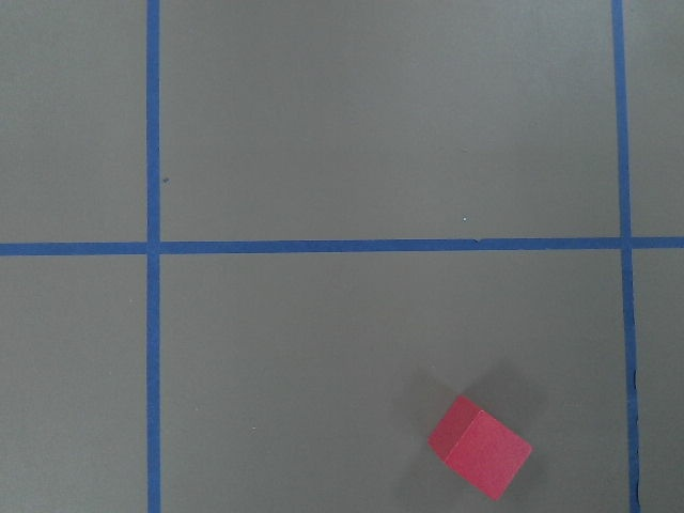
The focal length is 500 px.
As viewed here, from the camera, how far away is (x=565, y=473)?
42.5 cm

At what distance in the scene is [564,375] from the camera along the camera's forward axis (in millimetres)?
427

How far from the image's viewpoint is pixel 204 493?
40.0cm

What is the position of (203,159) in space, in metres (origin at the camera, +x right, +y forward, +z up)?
(-0.114, 0.407, 0.081)

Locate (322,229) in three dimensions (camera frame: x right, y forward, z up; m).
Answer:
(-0.017, 0.414, 0.025)

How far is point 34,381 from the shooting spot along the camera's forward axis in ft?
1.285

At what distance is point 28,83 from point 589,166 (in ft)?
1.558

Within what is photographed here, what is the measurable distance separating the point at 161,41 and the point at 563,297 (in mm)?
402

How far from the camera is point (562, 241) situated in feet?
1.413

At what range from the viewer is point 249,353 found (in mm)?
406

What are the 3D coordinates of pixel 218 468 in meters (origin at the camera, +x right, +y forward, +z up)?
(-0.100, 0.401, -0.170)

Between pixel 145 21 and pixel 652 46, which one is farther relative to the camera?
pixel 652 46

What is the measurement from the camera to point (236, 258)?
16.04 inches

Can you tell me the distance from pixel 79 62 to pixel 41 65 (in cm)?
3.0

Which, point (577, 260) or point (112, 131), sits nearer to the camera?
point (112, 131)

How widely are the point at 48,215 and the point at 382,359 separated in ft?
0.965

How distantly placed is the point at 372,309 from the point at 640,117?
29.4 cm

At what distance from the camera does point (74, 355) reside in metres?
0.395

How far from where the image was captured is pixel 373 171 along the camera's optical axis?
419 millimetres

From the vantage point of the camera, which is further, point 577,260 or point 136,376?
point 577,260

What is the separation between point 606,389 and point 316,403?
0.251 metres
